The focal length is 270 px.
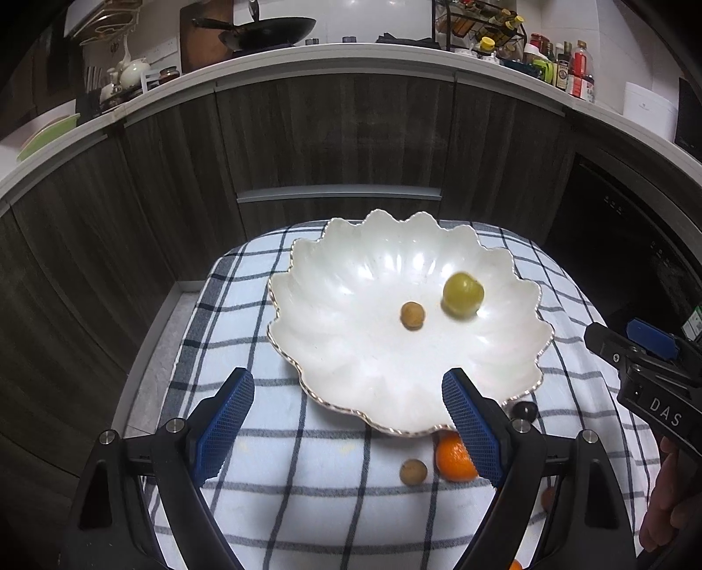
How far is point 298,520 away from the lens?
0.523ft

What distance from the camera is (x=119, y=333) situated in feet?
2.030

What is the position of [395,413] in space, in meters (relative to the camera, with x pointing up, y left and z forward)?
(-0.099, -0.041, 0.215)

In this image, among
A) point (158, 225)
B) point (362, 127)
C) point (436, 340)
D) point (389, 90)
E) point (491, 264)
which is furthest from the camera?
point (158, 225)

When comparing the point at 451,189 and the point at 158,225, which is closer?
the point at 451,189

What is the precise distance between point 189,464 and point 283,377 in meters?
0.203

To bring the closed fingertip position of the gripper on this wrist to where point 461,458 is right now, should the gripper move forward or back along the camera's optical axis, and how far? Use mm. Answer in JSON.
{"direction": "forward", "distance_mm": 37}

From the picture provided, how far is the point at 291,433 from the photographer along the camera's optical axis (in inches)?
8.49

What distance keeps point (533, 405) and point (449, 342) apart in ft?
0.382

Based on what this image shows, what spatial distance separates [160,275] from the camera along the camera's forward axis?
33.22 inches

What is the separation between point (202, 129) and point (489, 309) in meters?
0.760

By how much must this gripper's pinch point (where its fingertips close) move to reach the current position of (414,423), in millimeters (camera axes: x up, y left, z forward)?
(-62, -52, 59)

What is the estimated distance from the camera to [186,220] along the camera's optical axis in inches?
29.15

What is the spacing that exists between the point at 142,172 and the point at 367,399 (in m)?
0.896

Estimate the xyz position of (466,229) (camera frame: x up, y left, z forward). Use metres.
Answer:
(0.092, -0.156, 0.322)

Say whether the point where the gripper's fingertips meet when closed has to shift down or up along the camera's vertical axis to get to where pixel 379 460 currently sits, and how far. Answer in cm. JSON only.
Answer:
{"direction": "down", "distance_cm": 10.3}

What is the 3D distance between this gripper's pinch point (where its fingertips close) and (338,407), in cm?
5.8

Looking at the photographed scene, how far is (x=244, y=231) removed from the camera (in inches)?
30.84

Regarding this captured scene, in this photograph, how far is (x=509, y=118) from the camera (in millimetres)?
484

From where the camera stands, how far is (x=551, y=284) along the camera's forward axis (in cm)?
33.2

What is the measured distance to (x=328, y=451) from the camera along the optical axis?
205 mm

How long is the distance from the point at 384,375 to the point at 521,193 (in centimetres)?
73.8

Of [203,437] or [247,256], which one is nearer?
[203,437]

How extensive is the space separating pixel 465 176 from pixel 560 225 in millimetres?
354

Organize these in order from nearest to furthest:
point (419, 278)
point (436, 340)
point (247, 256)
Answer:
point (436, 340) → point (419, 278) → point (247, 256)

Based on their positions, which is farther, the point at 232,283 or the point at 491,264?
the point at 232,283

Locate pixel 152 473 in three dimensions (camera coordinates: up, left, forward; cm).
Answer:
(-5.4, 6.0, 5.3)
